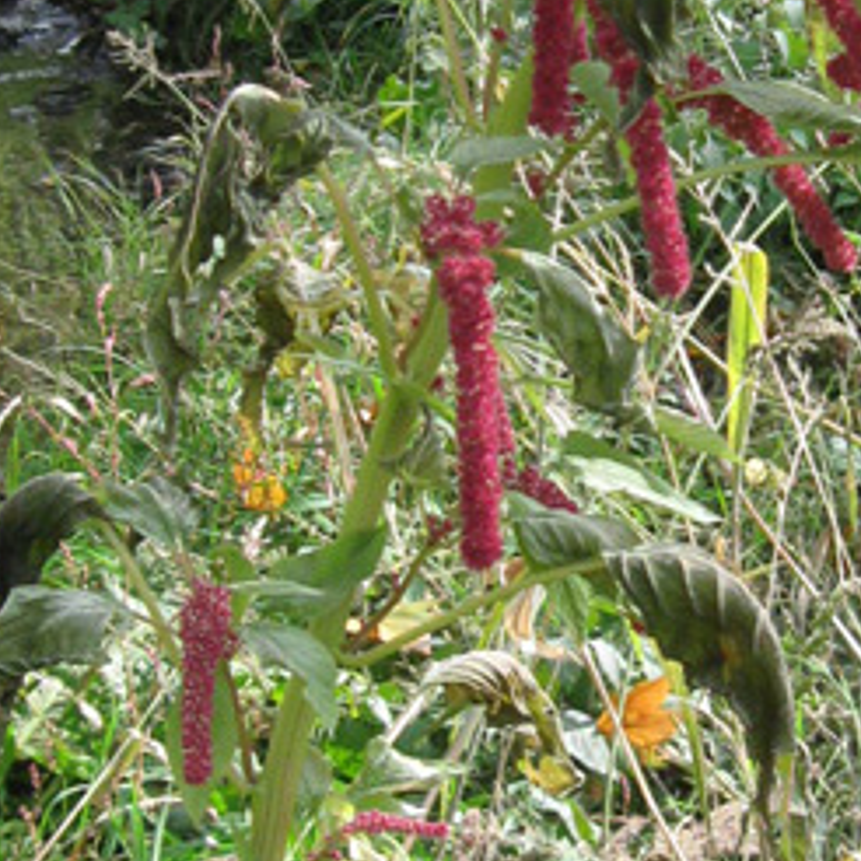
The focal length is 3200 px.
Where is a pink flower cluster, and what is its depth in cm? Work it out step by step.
Position in the image: (474, 369)
Edge pixels: (456, 197), (491, 565)
Apparent size = √((491 - 456)² + (565 - 197)²) = 370 px
Real size ≈ 14.1 cm
Distance = focal length · real size / apparent size = 3200 · 14.1 / 370 = 121.9 cm
